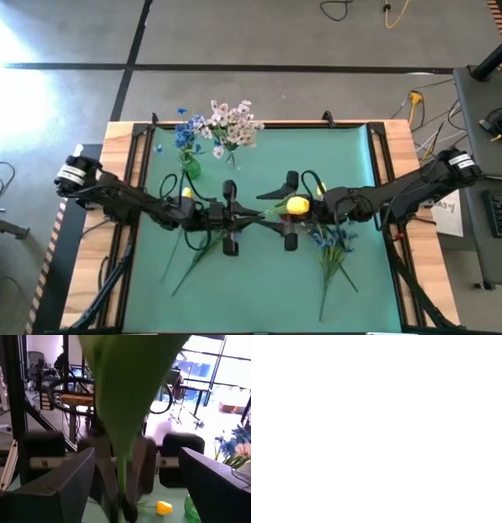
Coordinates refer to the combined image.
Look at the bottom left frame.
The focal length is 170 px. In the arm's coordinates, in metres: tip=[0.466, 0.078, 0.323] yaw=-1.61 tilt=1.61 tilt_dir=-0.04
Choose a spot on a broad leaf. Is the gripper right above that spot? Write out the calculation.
Broad leaf: pixel (126, 382)
Where the gripper would land: (136, 491)
Error right in the image: about -0.017 m
Error up in the image: about -0.013 m, ignoring height (the point only appears above the landing spot because of the viewpoint)
Image right, in the arm's axes = (cos(yaw), sin(yaw)) = (cos(-1.61), sin(-1.61)) = (-0.039, -0.999)
Image up, in the arm's axes = (-sin(yaw), cos(yaw)) = (0.999, -0.039)
Move = error right * image right + error up * image up = -0.017 * (-0.039, -0.999) + (-0.013) * (0.999, -0.039) = (-0.012, 0.017) m
Target = tip + move = (0.466, 0.078) + (-0.012, 0.017) = (0.454, 0.095) m
Length of the move = sqrt((-0.012)^2 + 0.017^2) = 0.021 m
Lined up (within 0.02 m)? 0.021 >= 0.02, so no
